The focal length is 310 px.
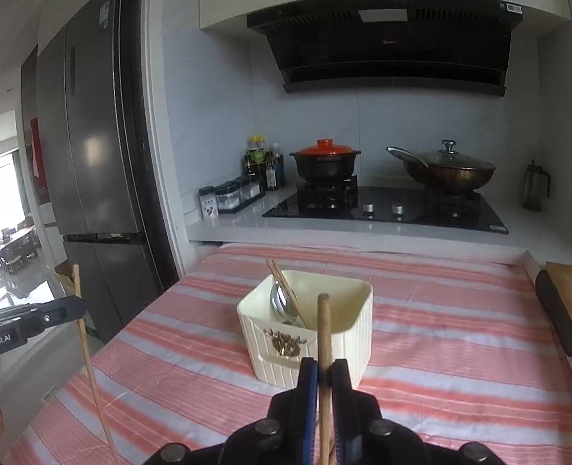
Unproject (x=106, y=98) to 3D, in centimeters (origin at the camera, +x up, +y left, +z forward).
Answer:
(50.5, 64.7, 88.7)

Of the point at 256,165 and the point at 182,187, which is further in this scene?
the point at 256,165

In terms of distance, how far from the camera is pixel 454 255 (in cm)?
68.5

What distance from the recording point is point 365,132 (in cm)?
122.3

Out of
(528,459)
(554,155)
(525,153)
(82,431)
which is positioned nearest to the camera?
(528,459)

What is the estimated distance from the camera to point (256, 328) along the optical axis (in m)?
0.370

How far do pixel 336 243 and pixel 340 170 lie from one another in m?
0.327

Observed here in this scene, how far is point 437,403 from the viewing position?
322 millimetres

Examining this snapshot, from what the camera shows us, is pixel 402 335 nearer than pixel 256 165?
Yes

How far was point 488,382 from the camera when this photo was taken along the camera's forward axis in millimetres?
328

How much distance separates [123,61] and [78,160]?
510 mm

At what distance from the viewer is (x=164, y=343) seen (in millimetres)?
520

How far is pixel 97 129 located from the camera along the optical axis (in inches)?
37.85

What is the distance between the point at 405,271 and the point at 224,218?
62.3cm

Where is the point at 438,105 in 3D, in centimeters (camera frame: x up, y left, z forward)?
(54.4, -59.1, 105.6)

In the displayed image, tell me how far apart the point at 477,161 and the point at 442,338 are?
669 mm

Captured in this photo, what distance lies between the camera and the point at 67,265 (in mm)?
1702

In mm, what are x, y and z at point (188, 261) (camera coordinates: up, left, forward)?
(-90, 338, 1018)

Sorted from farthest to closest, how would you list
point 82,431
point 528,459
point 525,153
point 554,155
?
point 525,153
point 554,155
point 82,431
point 528,459

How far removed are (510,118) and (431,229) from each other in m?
0.712

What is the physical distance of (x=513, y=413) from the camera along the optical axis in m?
0.266

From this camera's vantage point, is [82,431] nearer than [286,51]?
Yes

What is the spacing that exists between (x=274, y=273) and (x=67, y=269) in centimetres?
186.9
